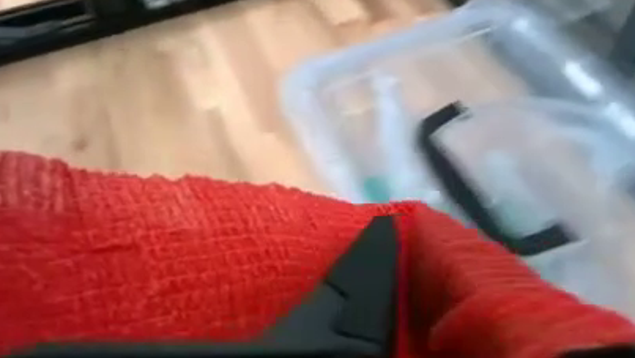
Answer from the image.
Input: Where along the depth axis is the red fabric near <129, 254>, counting from the camera? No need to be exact.
Output: From the viewpoint of this photo, the red fabric near <129, 254> is 12 centimetres away.
Input: Depth of the point at <462, 122> from the viewer? No need to be exact.
Output: The camera sees the point at <462, 122> at a depth of 29 centimetres.
Input: In this image, is the point at <90, 322> over 30 centimetres away from the camera?
Output: nope
Input: Find which of the point at <407, 89> and the point at <623, 196> lies farther from the camera.
Output: Out of the point at <407, 89> and the point at <623, 196>, the one further from the camera is the point at <407, 89>.
